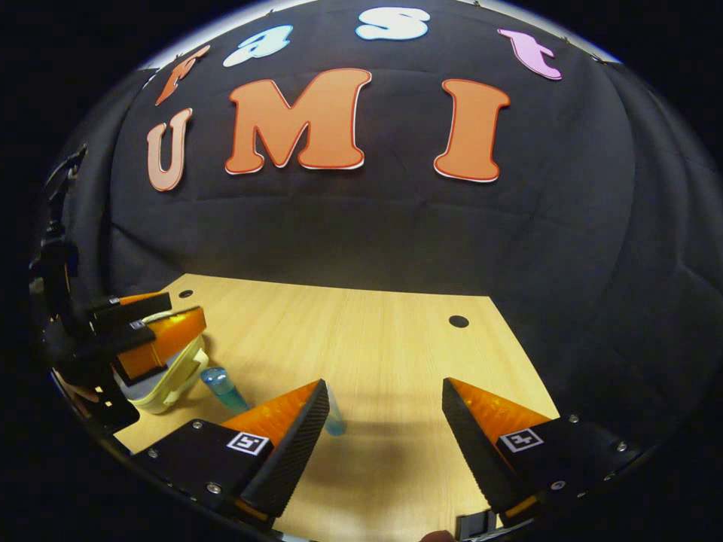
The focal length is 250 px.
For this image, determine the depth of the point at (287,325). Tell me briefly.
Roughly 560 mm.

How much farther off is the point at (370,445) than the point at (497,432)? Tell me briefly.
Estimated 199 mm.

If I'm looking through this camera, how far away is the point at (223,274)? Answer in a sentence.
I'd say 773 mm.

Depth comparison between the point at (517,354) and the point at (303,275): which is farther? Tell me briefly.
The point at (303,275), I'd say.

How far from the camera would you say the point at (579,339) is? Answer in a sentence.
The point at (579,339) sits about 533 mm away.

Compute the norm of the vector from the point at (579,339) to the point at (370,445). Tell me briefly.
Best guess: 760 mm.

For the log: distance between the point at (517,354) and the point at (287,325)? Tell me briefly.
Looks like 544 mm.

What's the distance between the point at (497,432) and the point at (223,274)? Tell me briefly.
Estimated: 896 mm.

